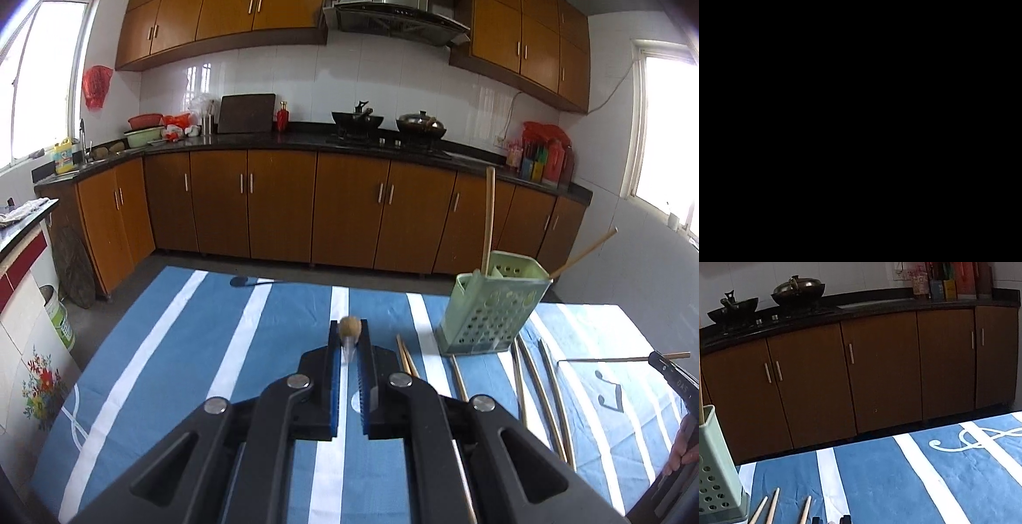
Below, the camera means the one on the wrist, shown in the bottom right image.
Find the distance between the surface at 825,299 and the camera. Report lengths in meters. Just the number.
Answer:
1.841
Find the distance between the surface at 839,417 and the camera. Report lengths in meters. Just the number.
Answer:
1.538
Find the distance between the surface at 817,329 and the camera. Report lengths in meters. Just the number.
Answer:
1.355
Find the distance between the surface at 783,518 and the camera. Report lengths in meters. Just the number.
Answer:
0.300
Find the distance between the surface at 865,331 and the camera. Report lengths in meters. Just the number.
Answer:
1.412
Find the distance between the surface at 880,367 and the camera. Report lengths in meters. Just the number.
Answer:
1.495
